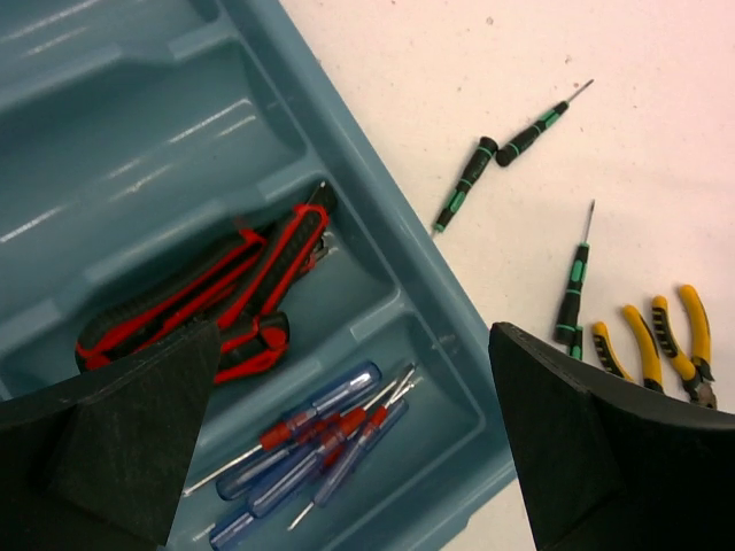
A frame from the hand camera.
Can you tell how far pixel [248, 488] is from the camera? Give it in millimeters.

That's 315 mm.

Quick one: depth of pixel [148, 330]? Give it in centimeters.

Close to 29 cm.

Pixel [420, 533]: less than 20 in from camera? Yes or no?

yes

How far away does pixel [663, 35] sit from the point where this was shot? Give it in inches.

19 in, roughly.

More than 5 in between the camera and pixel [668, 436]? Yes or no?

no

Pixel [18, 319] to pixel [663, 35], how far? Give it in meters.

Approximately 0.65 m.

